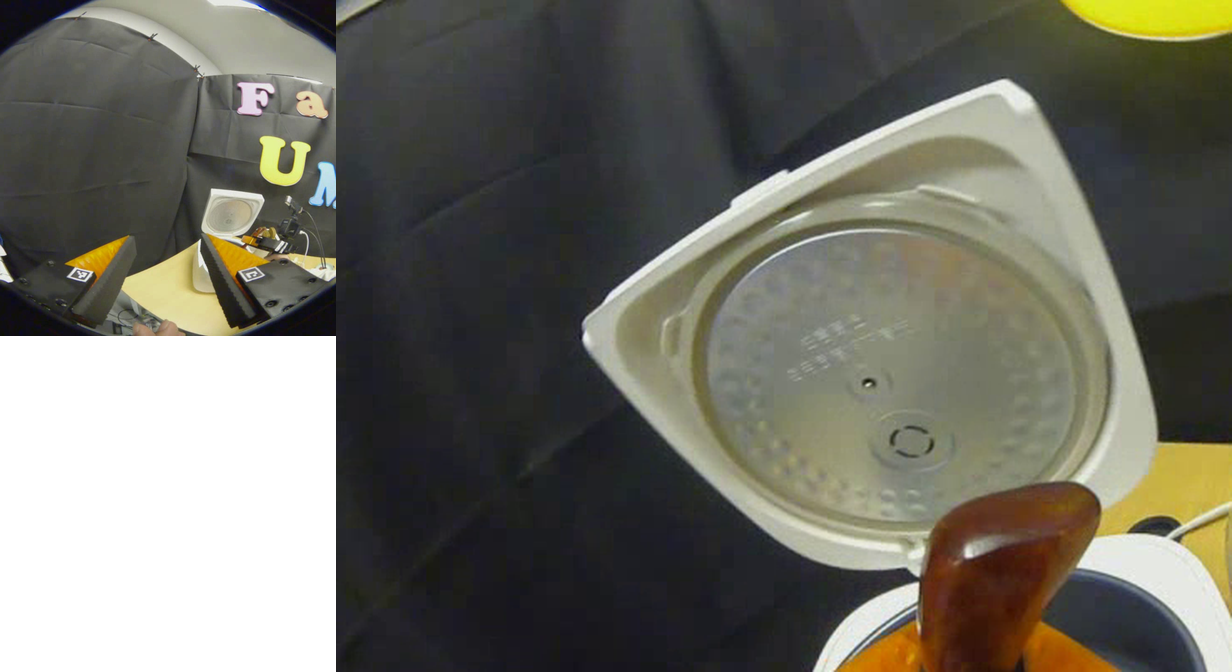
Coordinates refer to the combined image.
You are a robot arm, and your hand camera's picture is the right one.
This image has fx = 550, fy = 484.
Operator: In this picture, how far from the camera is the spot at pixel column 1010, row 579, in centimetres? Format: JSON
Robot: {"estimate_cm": 7.0}
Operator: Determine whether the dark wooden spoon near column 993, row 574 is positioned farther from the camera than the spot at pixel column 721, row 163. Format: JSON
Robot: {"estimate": false}
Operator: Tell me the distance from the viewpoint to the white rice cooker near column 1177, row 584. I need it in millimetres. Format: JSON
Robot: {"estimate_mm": 156}
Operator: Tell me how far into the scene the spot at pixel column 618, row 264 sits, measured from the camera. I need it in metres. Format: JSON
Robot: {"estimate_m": 0.858}
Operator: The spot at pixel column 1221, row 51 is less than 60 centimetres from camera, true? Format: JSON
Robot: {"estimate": true}
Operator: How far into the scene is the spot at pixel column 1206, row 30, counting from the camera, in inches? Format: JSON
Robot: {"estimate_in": 10.2}
